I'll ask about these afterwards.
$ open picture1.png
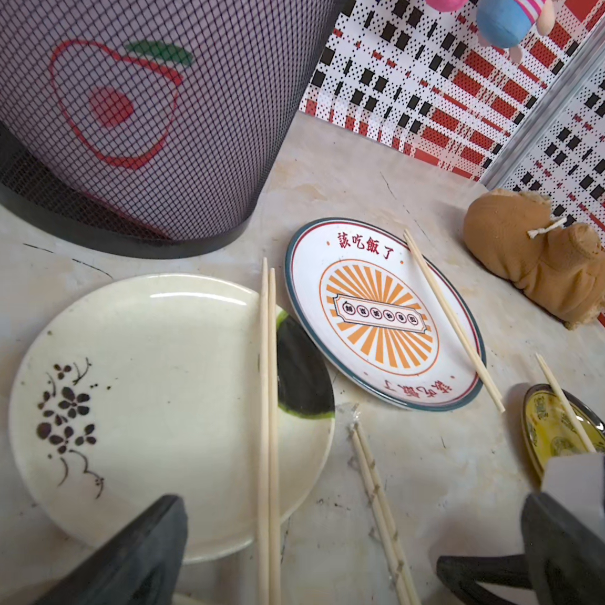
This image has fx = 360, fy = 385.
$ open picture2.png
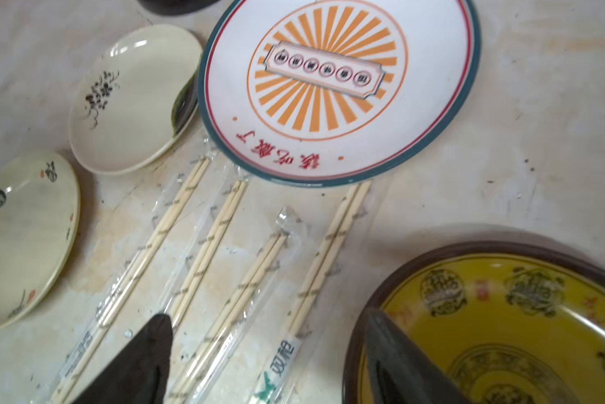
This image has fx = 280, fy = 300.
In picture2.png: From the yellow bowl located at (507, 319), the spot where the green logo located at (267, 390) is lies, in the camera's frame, 12 centimeters left, 5 centimeters down and 3 centimeters forward.
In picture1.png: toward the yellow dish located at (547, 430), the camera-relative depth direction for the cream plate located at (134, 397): farther
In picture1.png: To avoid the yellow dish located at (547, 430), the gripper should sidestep left.
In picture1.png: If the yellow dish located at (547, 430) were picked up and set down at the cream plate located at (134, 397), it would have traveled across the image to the left.
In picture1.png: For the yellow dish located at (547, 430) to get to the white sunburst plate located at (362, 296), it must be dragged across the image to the left.
